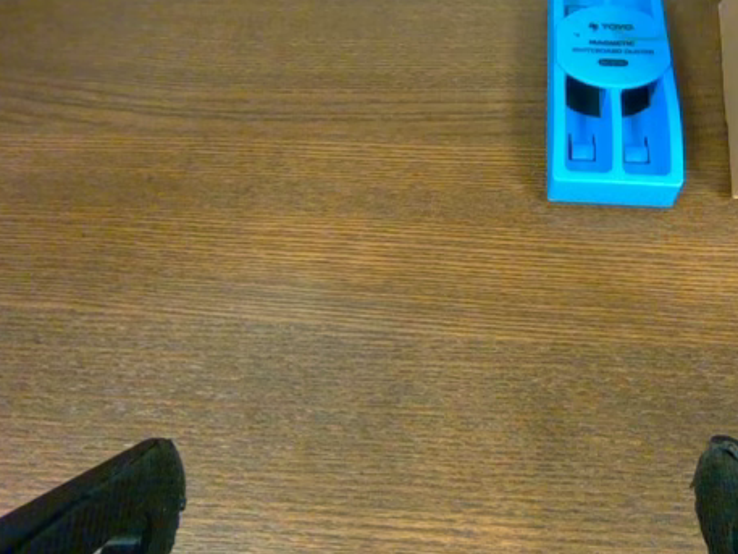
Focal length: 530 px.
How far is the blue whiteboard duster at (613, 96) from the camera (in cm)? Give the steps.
True size ≈ 5.5 cm
Opposite edges: (548, 96), (677, 96)
Size in the image = 677 - 548 = 129 px
Depth = focal length · true size / size in the image = 530 · 5.5 / 129 = 22.6 cm
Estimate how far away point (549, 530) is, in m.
0.168
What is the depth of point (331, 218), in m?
0.231
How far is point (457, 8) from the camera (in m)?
0.296
